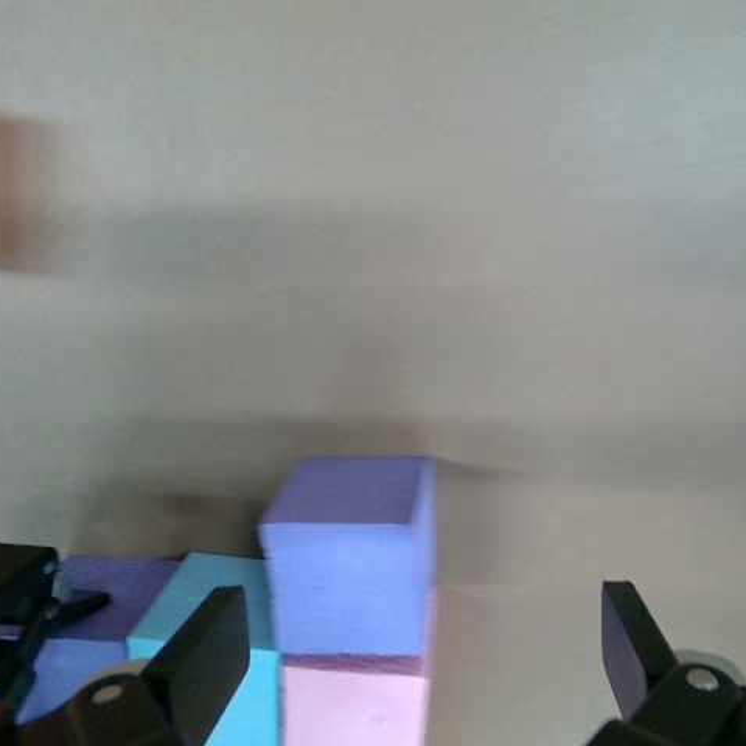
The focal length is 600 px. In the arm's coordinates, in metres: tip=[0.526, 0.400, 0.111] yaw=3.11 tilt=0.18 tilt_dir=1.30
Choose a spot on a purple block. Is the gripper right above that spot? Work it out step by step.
Purple block: pixel (86, 645)
Spot straight below the gripper: (448, 437)
Error right in the image ≈ -0.138 m
Error up in the image ≈ -0.060 m
Image right, in the arm's axes = (cos(yaw), sin(yaw)) = (cos(3.11), sin(3.11)) = (-1.000, 0.032)
Image up, in the arm's axes = (-sin(yaw), cos(yaw)) = (-0.032, -1.000)
Move = error right · image right + error up · image up = -0.138 · (-1.000, 0.032) + (-0.060) · (-0.032, -1.000) = (0.140, 0.056) m
Goal = tip + move = (0.526, 0.400) + (0.140, 0.056) = (0.666, 0.456) m
Length of the move = √(0.140² + 0.056²) = 0.151 m
Lined up (within 0.02 m)? 0.151 ≥ 0.02, so no
